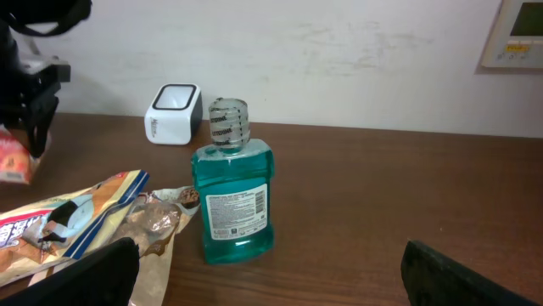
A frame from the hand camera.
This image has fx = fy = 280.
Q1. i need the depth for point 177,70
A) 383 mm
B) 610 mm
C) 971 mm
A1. B

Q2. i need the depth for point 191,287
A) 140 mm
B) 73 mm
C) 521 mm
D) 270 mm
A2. D

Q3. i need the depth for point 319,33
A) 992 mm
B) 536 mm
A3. B

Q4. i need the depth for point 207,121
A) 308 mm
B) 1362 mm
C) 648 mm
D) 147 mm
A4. C

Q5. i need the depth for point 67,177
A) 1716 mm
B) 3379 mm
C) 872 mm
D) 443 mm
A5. D

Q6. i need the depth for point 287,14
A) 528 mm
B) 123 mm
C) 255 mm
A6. A

